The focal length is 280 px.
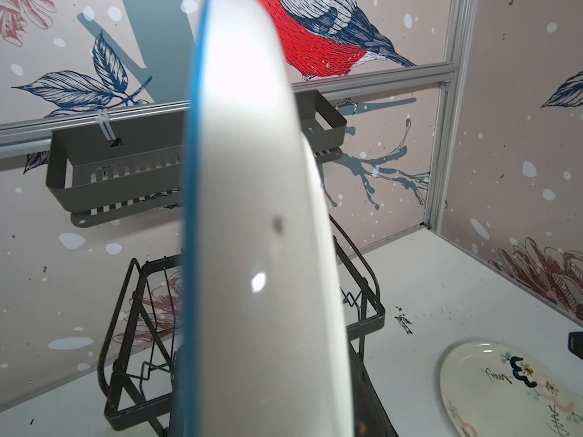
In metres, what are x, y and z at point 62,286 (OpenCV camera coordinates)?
(-0.404, 0.113, 0.541)

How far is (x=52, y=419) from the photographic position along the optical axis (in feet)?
1.69

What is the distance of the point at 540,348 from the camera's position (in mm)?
479

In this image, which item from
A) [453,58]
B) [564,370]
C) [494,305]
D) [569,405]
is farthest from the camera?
[453,58]

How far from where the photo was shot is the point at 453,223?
2.622ft

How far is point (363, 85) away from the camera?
55.7 centimetres

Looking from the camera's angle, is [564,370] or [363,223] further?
[363,223]

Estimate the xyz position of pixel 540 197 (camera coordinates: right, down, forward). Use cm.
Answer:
(53.7, -4.1, 55.7)

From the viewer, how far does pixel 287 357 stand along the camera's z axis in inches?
2.68

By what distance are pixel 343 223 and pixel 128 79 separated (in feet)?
1.77

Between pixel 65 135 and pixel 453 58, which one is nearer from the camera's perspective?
pixel 65 135

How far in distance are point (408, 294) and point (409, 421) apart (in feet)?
0.84

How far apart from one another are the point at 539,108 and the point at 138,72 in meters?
0.73

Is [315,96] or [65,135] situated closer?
[65,135]

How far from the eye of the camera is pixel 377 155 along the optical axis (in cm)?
70.3

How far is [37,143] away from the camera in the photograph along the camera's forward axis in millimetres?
404

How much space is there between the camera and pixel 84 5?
407mm

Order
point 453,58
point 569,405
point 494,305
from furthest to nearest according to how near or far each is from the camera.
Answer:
point 453,58 → point 494,305 → point 569,405

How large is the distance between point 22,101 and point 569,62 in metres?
0.87

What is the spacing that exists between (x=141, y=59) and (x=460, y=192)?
786 mm

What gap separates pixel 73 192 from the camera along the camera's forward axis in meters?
0.34

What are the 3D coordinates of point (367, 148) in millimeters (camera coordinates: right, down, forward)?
(193, -164, 683)

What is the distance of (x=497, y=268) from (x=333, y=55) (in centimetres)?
65.5
